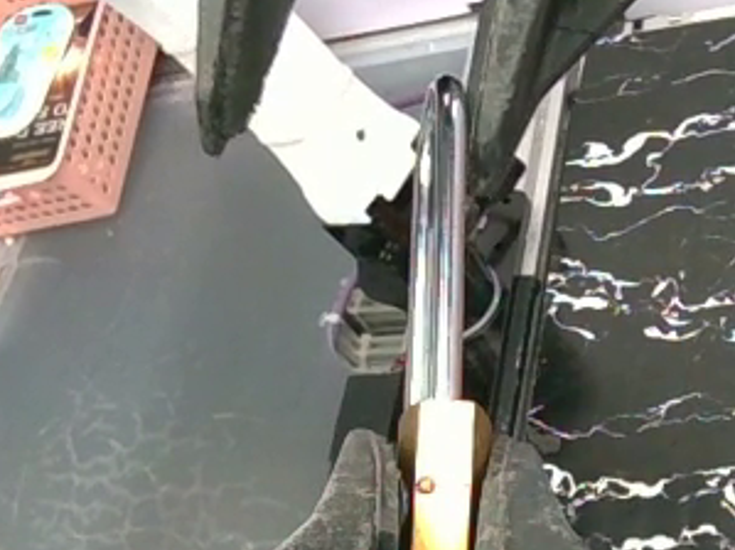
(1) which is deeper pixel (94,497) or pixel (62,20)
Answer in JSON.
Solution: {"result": "pixel (62,20)"}
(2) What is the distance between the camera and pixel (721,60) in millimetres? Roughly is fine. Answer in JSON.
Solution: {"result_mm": 748}
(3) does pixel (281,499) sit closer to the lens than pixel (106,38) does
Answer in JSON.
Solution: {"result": true}
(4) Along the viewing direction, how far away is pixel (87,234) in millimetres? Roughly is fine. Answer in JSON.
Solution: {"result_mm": 969}
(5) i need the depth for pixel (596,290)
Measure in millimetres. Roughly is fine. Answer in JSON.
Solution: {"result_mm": 681}
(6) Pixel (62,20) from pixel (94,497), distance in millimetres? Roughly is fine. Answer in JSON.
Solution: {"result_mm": 500}
